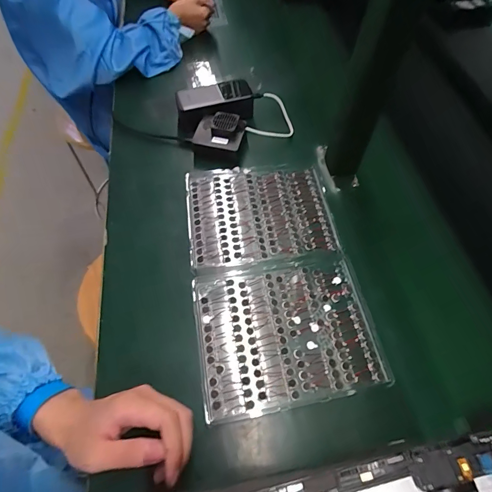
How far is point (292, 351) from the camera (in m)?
0.419
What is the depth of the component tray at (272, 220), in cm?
51.5
